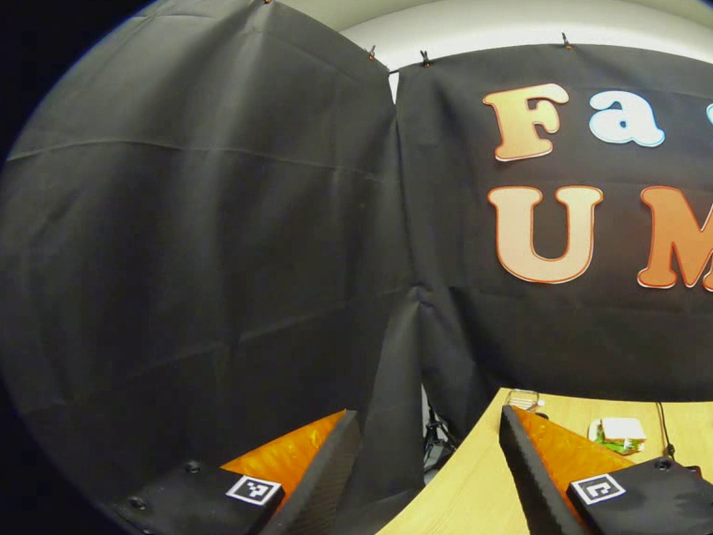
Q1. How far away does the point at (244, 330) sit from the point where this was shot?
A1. 50.9 centimeters

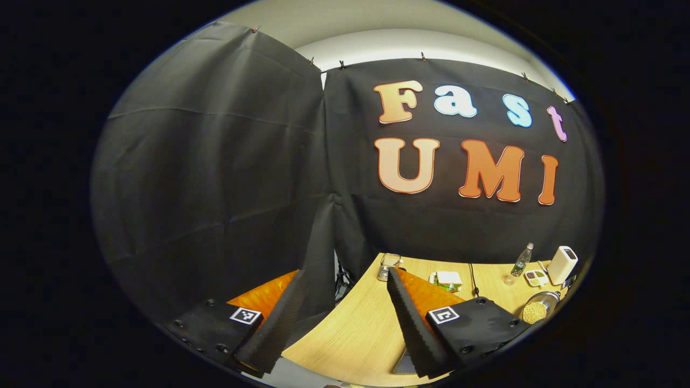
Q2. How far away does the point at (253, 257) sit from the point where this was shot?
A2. 50.7 centimeters

